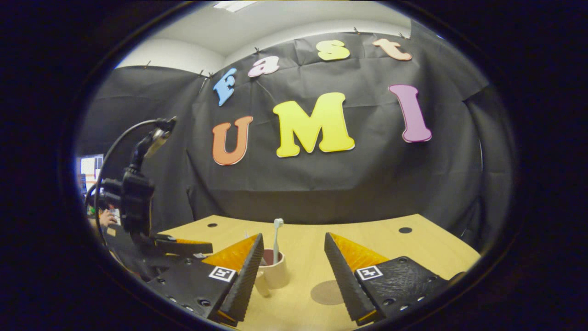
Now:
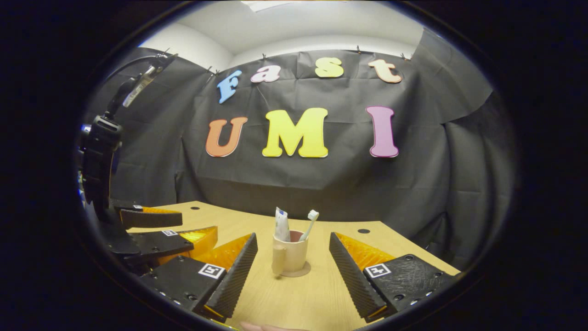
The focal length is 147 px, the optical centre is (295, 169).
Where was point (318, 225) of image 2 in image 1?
[354, 229]
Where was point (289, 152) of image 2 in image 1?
[308, 149]
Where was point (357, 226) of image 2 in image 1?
[397, 225]
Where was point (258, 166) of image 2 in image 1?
[274, 170]
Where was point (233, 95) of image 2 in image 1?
[232, 94]
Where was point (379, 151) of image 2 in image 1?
[412, 135]
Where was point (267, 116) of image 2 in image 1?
[275, 110]
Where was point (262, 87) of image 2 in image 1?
[262, 80]
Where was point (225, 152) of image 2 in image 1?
[235, 159]
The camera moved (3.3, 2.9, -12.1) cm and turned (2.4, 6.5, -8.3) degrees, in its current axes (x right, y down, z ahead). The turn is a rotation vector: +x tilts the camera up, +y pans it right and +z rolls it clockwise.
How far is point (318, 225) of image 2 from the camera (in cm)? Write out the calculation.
In image 1: (354, 229)
Lens distortion: too large to triangulate
Estimated depth ≈ 62.8 cm
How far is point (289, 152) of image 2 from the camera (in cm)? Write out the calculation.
In image 1: (308, 149)
Lens distortion: small
Without the rotation = (308, 149) rotated by (-2.4, -6.5, 8.3) degrees = (294, 156)
Parallax in x = 294 - 289 = 5 px, too small to triangulate
Estimated depth ≈ 76.7 cm
